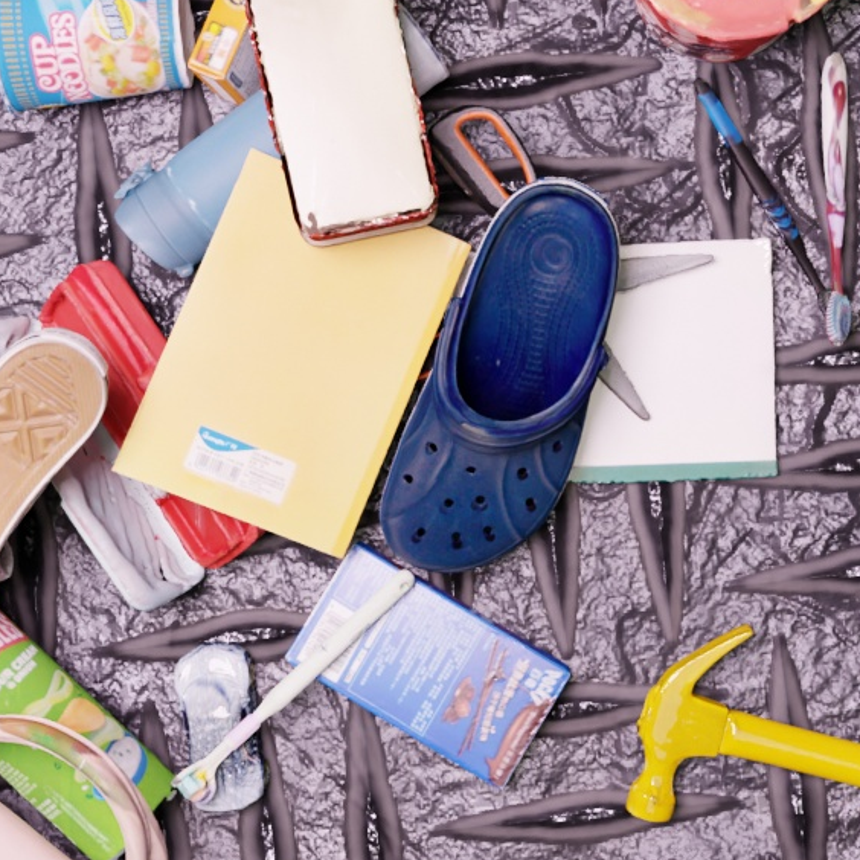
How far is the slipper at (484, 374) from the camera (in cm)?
81.6
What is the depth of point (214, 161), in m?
0.83
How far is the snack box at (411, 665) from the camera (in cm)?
86.8
